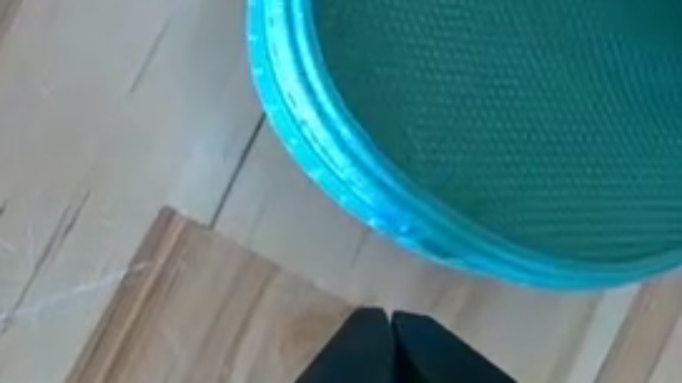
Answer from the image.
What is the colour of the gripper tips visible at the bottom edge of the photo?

Black

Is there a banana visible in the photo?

No, there is not.

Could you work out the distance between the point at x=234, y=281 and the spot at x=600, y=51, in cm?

Around 6.7 centimeters, point to point.

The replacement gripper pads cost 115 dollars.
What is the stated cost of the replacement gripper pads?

The replacement gripper pads cost 115 dollars.

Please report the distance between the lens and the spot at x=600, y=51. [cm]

That's 12.4 centimeters.

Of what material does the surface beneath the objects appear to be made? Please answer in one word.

Wood

